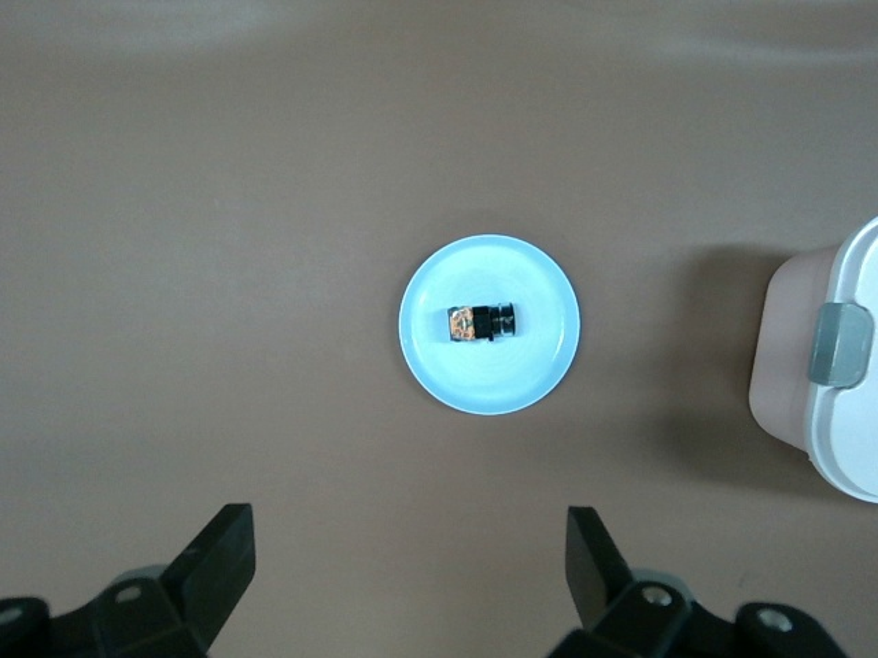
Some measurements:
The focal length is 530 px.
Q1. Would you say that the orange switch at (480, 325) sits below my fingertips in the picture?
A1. no

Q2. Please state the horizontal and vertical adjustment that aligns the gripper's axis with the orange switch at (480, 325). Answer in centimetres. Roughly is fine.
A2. 5 centimetres right, then 4 centimetres up

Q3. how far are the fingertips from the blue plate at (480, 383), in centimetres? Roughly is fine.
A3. 41 centimetres

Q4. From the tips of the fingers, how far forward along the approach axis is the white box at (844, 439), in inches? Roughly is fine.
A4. 10 inches

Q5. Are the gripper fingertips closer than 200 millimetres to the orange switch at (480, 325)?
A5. no

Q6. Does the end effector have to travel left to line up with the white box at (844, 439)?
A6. no

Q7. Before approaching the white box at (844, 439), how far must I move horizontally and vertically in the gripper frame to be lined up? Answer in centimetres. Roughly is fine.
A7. 32 centimetres right, then 4 centimetres down

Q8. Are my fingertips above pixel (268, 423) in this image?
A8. no

